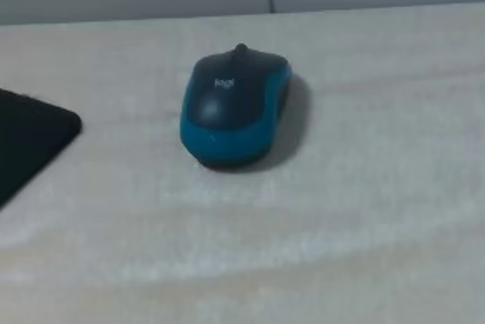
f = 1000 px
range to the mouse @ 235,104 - 54.6 cm
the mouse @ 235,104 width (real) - 5.3 cm
